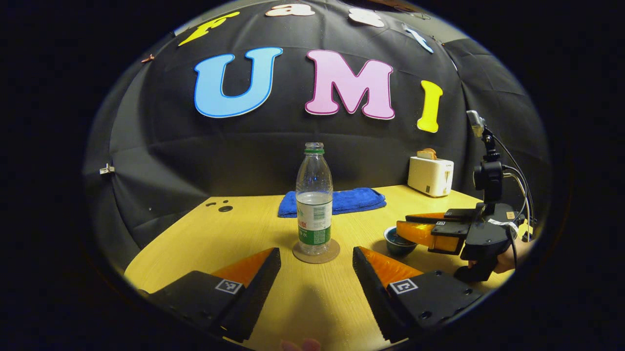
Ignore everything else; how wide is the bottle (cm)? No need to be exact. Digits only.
5
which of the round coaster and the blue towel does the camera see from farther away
blue towel
